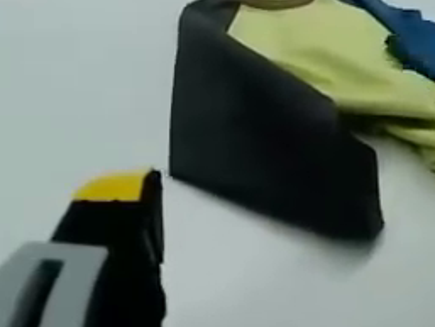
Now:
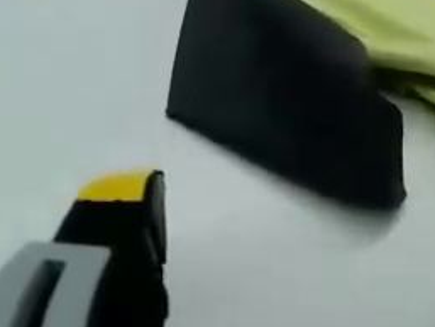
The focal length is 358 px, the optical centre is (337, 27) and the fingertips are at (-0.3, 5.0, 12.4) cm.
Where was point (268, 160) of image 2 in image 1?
[258, 203]
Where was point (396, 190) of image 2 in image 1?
[375, 221]
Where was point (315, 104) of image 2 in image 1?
[295, 154]
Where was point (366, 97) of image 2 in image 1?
[339, 140]
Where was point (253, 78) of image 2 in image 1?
[238, 135]
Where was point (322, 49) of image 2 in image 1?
[295, 105]
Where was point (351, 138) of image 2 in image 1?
[329, 181]
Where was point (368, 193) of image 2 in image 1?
[348, 227]
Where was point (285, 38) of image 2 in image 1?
[263, 95]
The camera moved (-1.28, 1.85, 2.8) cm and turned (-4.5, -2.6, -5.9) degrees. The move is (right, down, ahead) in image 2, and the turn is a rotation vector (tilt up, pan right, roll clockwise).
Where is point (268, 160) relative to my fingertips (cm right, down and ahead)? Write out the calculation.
In image 1: (258, 203)
Lens distortion: too large to triangulate
Estimated depth ≈ 18.0 cm
Right of the camera ≈ -3.7 cm
Down from the camera ≈ 7.1 cm
From the fingertips = (right, down, depth) − fingertips = (-3.7, 7.1, 18.0) − (-0.3, 5.0, 12.4) = (-3.4, 2.1, 5.6) cm
Between the fingers? no
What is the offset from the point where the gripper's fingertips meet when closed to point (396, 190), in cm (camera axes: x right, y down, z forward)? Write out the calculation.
In image 1: (375, 221)
Lens distortion: too large to triangulate
Estimated depth ≈ 17.5 cm
Right of the camera ≈ 3.2 cm
Down from the camera ≈ 8.7 cm
From the fingertips = (right, down, depth) − fingertips = (3.2, 8.7, 17.5) − (-0.3, 5.0, 12.4) = (3.5, 3.7, 5.1) cm
Between the fingers? no
